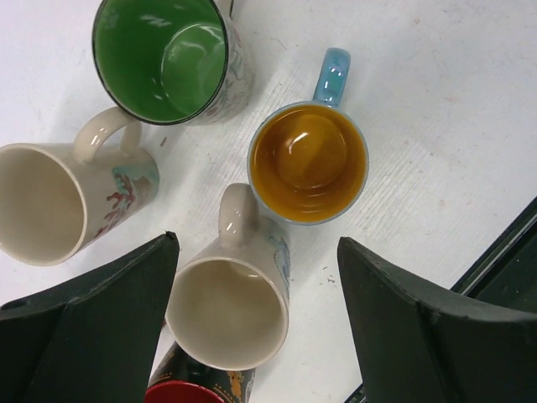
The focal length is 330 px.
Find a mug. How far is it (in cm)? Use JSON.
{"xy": [65, 193], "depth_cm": 30.9}
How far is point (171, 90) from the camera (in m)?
0.330
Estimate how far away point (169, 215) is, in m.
0.375
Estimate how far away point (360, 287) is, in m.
0.112
